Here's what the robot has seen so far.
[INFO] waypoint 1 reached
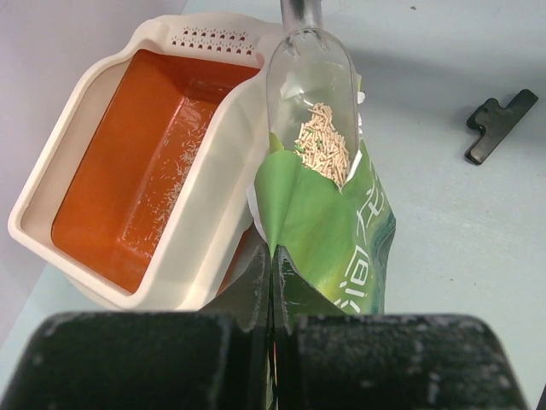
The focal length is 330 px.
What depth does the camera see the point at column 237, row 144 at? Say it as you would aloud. Thirty-five centimetres
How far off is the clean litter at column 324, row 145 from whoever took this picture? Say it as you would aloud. Twenty-one centimetres
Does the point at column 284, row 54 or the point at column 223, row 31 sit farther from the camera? The point at column 223, row 31
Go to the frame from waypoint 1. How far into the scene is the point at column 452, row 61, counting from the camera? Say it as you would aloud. Forty-three centimetres
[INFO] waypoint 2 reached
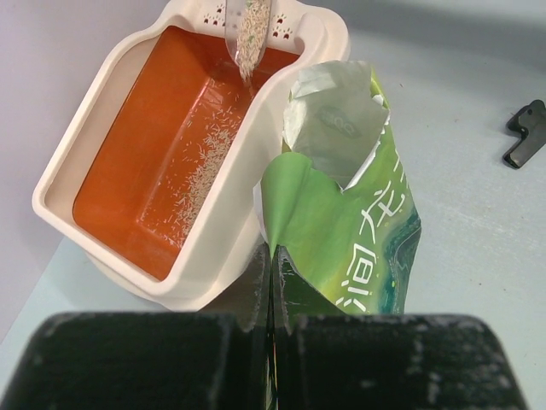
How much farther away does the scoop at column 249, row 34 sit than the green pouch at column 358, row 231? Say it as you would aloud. Twenty-one centimetres
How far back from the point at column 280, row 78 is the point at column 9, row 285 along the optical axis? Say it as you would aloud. Twenty-two centimetres
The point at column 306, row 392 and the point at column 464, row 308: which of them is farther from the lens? The point at column 464, row 308
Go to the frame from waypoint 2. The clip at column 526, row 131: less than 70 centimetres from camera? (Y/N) Y
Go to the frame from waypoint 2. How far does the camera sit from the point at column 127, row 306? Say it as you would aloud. Fifty-one centimetres
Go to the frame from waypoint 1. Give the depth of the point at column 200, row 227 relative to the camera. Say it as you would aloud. Thirty-four centimetres
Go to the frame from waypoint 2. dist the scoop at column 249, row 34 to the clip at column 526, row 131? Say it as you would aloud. Thirty-five centimetres
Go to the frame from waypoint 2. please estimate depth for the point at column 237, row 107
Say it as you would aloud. Fifty-two centimetres
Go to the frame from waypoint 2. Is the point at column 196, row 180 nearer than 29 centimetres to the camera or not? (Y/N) N
